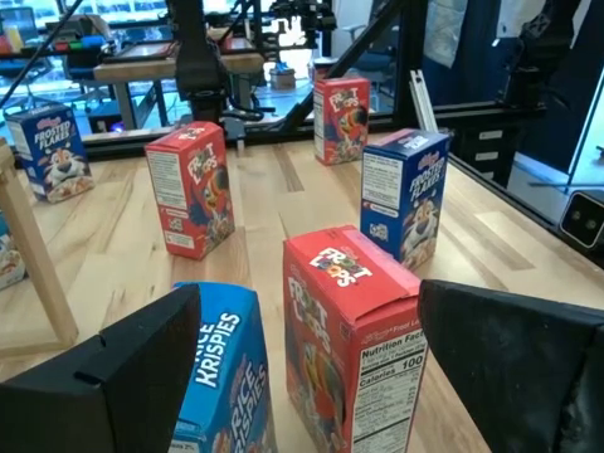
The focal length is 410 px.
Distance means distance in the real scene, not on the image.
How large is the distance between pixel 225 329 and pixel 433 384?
0.191 metres

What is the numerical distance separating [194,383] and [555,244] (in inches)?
17.04

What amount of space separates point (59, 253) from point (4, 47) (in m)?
3.675

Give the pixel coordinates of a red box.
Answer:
[349,329]

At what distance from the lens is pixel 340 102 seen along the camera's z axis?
2.033 ft

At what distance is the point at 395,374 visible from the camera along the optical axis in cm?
18.9

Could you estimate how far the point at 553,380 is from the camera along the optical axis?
0.210 feet

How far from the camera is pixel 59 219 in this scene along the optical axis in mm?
522

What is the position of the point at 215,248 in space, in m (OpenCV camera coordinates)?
(-0.097, 0.025, 0.451)

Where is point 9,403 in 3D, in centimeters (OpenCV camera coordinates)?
(-3.1, 1.9, 4.0)

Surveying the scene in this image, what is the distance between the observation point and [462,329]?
0.087m

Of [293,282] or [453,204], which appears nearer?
[293,282]

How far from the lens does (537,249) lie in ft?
1.439

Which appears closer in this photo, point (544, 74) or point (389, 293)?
point (389, 293)

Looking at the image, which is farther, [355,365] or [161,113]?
[161,113]

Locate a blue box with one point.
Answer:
(223, 365)

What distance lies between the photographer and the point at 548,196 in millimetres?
2588

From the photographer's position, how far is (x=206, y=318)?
16.4 centimetres
